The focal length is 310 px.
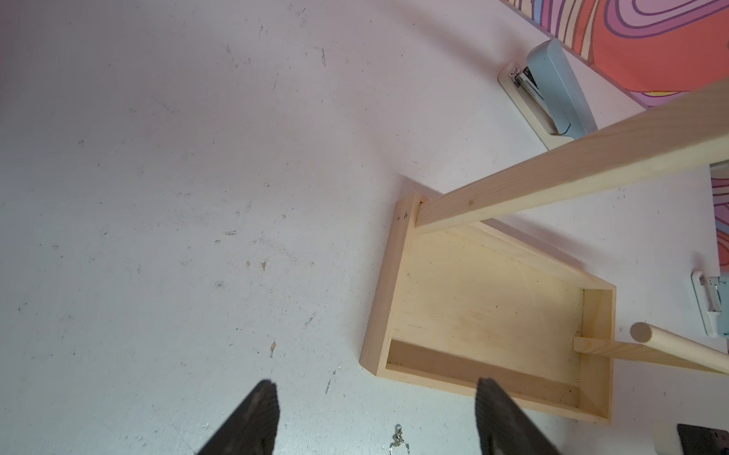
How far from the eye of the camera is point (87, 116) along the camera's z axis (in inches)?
8.91

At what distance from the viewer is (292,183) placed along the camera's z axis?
277mm

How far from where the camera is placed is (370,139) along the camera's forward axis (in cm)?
31.4

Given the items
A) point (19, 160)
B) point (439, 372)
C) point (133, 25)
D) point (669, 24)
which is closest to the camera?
point (19, 160)

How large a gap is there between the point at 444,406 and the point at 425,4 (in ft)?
1.392

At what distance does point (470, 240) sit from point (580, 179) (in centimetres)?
20.5

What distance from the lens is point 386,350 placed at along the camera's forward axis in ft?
0.818

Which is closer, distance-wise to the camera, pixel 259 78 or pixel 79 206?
pixel 79 206

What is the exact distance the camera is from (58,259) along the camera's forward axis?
210 millimetres

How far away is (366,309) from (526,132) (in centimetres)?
31.5

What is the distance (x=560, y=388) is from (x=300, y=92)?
16.79 inches

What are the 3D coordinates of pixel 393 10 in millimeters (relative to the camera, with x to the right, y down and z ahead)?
(34, -233, 349)

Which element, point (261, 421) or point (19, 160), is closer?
point (261, 421)

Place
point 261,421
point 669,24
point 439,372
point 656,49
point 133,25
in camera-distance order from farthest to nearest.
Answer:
1. point 656,49
2. point 669,24
3. point 439,372
4. point 133,25
5. point 261,421

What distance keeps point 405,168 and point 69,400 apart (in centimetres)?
30.6

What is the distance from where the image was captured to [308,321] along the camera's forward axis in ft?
0.872

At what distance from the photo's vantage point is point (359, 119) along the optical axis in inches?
12.29

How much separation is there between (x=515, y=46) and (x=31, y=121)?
51.5cm

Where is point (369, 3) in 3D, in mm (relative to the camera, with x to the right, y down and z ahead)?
(7, -231, 338)

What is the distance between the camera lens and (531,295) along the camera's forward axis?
36.7cm

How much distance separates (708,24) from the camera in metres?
0.436

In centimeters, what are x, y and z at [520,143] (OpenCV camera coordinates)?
(20.9, -10.4, 40.3)

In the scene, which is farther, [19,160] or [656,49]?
[656,49]
